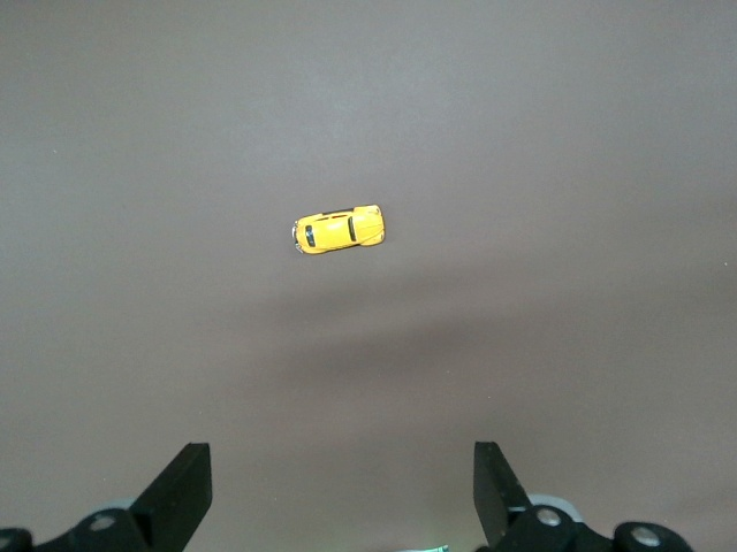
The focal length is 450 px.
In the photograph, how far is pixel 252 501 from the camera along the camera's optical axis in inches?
24.89

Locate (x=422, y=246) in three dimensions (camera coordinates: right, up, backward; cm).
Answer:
(6.2, 4.3, -55.5)

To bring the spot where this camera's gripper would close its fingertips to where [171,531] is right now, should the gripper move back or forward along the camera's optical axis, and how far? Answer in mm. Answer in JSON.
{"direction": "back", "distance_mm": 43}

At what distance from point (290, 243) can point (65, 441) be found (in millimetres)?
421

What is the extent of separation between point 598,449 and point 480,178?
413 millimetres

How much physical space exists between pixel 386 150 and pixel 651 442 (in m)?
0.542

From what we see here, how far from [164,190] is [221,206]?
0.071 m

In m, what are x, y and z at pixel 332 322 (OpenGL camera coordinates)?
(-0.051, -0.054, -0.576)

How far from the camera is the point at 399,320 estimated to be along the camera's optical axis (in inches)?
22.69

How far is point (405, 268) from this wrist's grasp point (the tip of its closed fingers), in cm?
40.8

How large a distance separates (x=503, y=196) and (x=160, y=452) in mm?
571

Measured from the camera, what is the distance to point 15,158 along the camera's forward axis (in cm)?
52.5

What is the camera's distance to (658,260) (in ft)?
1.845

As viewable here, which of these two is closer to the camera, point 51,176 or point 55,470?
point 51,176

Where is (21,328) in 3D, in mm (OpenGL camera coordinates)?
(-453, -61, -571)

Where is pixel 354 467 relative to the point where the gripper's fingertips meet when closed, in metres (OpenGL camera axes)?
(-0.015, -0.199, -0.457)

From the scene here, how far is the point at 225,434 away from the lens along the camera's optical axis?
608mm

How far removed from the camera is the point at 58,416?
1.967ft

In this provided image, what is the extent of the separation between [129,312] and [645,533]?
60.1 cm

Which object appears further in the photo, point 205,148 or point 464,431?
point 464,431

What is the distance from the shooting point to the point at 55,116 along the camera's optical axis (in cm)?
51.5

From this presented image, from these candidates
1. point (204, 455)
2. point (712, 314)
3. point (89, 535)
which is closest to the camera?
point (89, 535)

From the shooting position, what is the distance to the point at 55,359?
1.908 feet

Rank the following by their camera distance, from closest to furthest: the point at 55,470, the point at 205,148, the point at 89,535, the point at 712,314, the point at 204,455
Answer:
the point at 89,535 → the point at 204,455 → the point at 205,148 → the point at 712,314 → the point at 55,470

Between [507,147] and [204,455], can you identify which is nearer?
[204,455]

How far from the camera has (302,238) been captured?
1.736 ft

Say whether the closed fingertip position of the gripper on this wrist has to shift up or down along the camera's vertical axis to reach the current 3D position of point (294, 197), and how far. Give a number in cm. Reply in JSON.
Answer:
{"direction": "up", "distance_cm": 16.4}
